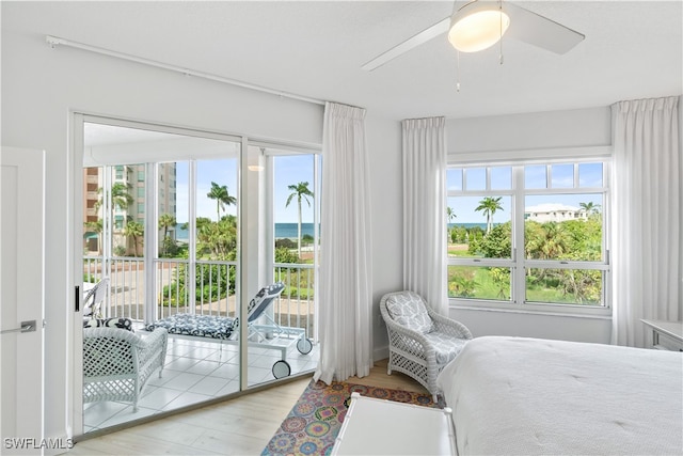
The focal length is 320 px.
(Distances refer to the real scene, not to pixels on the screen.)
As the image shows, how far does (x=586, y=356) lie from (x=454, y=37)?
1.81 m

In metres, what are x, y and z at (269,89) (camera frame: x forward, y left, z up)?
(2.71, 0.61, 1.18)

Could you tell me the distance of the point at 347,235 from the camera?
3092 millimetres

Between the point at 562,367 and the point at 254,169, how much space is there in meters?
2.62

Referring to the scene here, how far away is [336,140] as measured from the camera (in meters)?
3.07

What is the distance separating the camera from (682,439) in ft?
3.54

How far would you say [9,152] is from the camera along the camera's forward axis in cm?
176

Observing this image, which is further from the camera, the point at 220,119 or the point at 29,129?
the point at 220,119

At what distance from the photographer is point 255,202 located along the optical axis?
2910mm

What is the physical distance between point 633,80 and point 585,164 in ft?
3.17

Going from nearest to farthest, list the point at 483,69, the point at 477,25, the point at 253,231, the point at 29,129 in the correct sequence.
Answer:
the point at 477,25, the point at 29,129, the point at 483,69, the point at 253,231

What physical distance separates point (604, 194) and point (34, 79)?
487cm

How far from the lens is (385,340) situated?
360 cm

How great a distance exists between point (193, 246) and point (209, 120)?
3.49 feet

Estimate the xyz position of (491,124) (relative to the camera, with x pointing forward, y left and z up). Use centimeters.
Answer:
(343, -162, 112)

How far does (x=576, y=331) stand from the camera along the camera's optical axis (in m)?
3.24

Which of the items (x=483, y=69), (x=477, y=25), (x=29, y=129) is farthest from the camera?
(x=483, y=69)

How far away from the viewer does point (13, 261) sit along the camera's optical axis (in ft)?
5.92

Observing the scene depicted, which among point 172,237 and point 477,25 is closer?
point 477,25

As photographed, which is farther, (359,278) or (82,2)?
(359,278)

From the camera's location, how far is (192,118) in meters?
2.48

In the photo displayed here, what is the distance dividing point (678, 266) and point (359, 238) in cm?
289

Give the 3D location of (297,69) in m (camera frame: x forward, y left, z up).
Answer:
(2.39, 0.33, 1.19)
